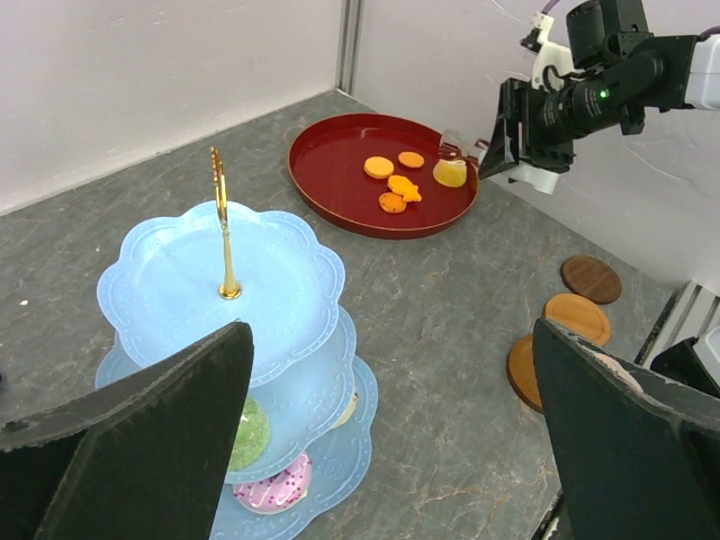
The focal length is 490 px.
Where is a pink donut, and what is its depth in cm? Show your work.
Location: (276, 489)
Endpoints: (245, 504), (311, 473)
Span in the image = √((311 − 245)² + (504 − 473)²) = 73 px
Actual span ≈ 5.9 cm
Depth = focal length × actual span ÷ span in the image = 490 × 5.9 ÷ 73 = 39.6 cm
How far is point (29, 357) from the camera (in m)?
0.486
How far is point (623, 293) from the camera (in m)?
0.701
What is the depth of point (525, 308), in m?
0.644
